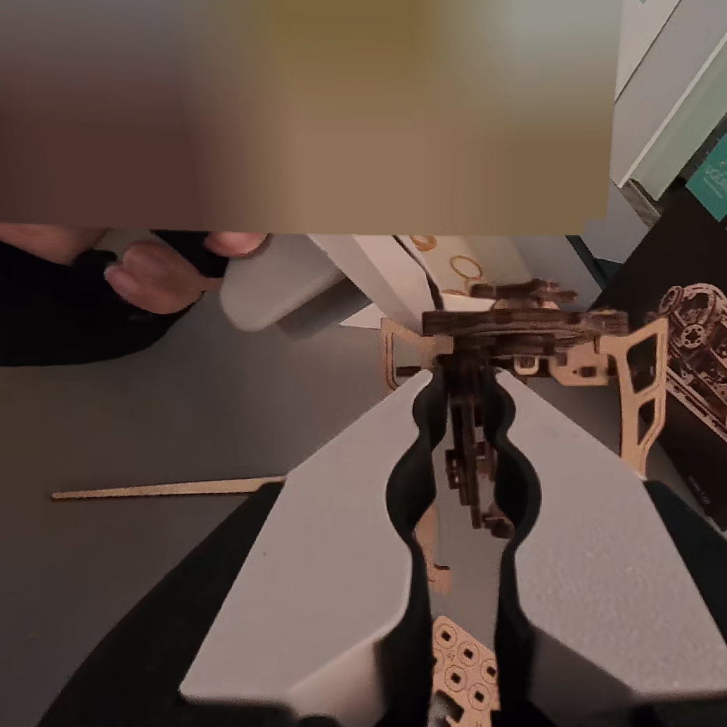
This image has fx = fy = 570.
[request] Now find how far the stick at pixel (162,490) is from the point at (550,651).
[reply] 0.204 metres
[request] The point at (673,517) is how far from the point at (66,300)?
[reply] 0.268 metres
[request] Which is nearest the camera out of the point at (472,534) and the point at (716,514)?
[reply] the point at (472,534)
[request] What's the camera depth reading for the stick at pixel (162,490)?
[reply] 0.240 metres
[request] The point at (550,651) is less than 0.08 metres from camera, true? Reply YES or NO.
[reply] YES
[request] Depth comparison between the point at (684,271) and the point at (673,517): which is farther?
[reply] the point at (684,271)
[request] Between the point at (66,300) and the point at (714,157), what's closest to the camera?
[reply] the point at (66,300)
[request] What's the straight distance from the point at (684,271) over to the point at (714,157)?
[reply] 0.073 metres
